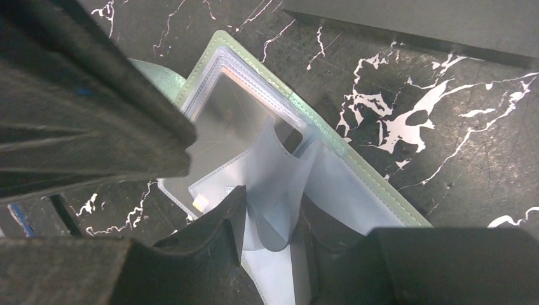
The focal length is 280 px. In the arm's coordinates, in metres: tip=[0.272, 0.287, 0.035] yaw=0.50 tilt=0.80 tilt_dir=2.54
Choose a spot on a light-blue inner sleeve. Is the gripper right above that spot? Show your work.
Light-blue inner sleeve: pixel (272, 190)
Spot straight below the gripper: (269, 179)
Offset right in the image ≈ 0.015 m
Offset up in the image ≈ 0.003 m
Image right, in the arm's axes = (cos(yaw), sin(yaw)) = (cos(0.50), sin(0.50)) = (0.878, 0.479)
Image up, in the arm's axes = (-sin(yaw), cos(yaw)) = (-0.479, 0.878)
Move = offset right × image right + offset up × image up = 0.015 × (0.878, 0.479) + 0.003 × (-0.479, 0.878) = (0.012, 0.010) m
Goal = tip + move = (0.272, 0.287) + (0.012, 0.010) = (0.284, 0.297) m
Length of the move = √(0.012² + 0.010²) = 0.016 m
Lined up (within 0.02 m)? 0.016 < 0.02, so yes
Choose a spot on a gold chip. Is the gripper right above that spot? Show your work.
Gold chip: pixel (199, 204)
Spot straight below the gripper: (269, 179)
Offset right in the image ≈ -0.038 m
Offset up in the image ≈ -0.016 m
Image right, in the arm's axes = (cos(yaw), sin(yaw)) = (cos(0.50), sin(0.50)) = (0.878, 0.479)
Image up, in the arm's axes = (-sin(yaw), cos(yaw)) = (-0.479, 0.878)
Move = offset right × image right + offset up × image up = -0.038 × (0.878, 0.479) + (-0.016) × (-0.479, 0.878) = (-0.026, -0.032) m
Goal = tip + move = (0.272, 0.287) + (-0.026, -0.032) = (0.246, 0.255) m
Length of the move = √((-0.026)² + (-0.032)²) = 0.041 m
Lined up (within 0.02 m)? 0.041 ≥ 0.02, so no
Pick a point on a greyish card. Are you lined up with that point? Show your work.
Greyish card: pixel (222, 121)
Spot straight below the gripper: (269, 179)
Offset right in the image ≈ -0.018 m
Offset up in the image ≈ 0.035 m
Image right, in the arm's axes = (cos(yaw), sin(yaw)) = (cos(0.50), sin(0.50)) = (0.878, 0.479)
Image up, in the arm's axes = (-sin(yaw), cos(yaw)) = (-0.479, 0.878)
Move = offset right × image right + offset up × image up = -0.018 × (0.878, 0.479) + 0.035 × (-0.479, 0.878) = (-0.033, 0.022) m
Goal = tip + move = (0.272, 0.287) + (-0.033, 0.022) = (0.239, 0.309) m
Length of the move = √((-0.033)² + 0.022²) = 0.040 m
Lined up (within 0.02 m)? 0.040 ≥ 0.02, so no
